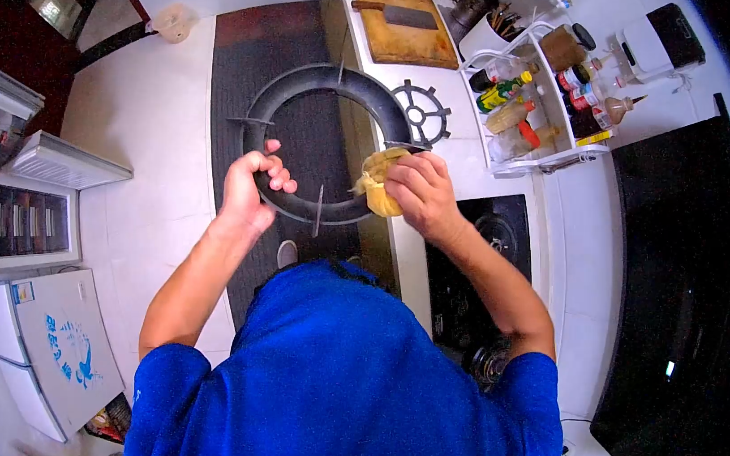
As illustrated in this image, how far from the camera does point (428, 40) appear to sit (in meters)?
0.769

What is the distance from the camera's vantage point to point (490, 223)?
0.847 meters

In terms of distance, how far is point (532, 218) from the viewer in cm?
89.2

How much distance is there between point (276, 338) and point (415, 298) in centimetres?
54.9

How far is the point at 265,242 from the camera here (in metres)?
1.366

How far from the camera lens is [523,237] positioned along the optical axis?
0.873 m

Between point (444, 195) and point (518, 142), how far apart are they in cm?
55.5

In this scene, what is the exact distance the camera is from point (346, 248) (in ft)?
4.294

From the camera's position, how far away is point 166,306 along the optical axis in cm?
27.1

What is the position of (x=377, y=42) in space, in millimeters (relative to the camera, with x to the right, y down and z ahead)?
(57, -602, 744)

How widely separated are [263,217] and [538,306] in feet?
1.365

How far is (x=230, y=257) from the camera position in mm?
311

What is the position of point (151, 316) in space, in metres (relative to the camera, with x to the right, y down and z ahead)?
(-0.282, 0.118, 0.271)

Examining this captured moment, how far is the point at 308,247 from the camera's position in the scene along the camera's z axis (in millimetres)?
1397

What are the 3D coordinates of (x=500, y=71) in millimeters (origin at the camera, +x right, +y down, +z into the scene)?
(442, -494, 693)
